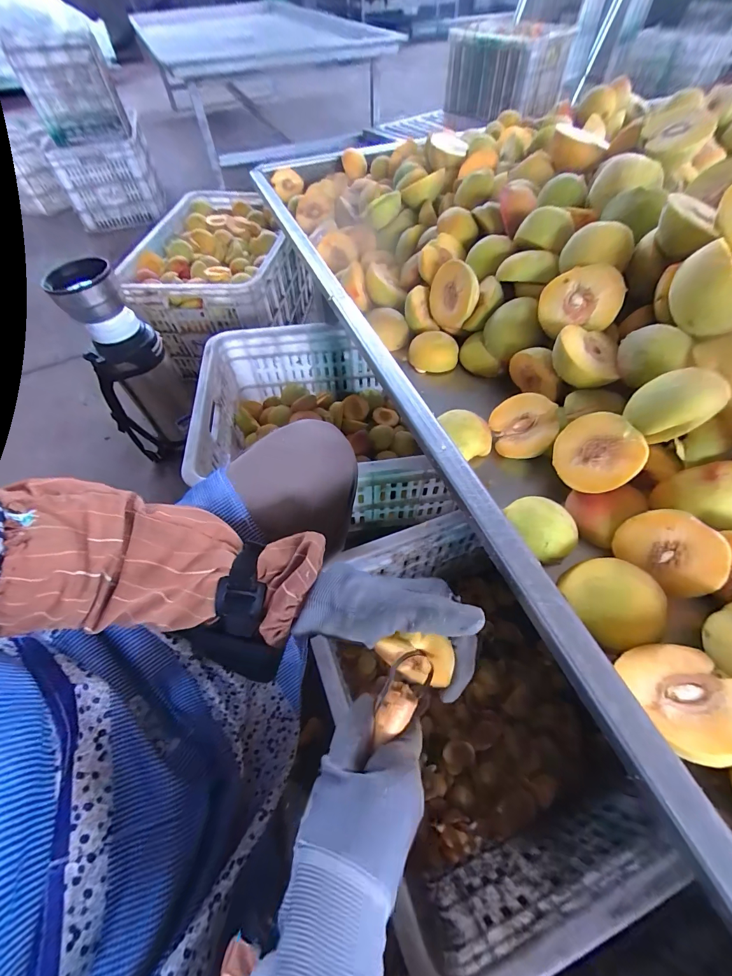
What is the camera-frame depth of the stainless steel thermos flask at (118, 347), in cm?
71.1
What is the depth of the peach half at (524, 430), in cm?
34.1
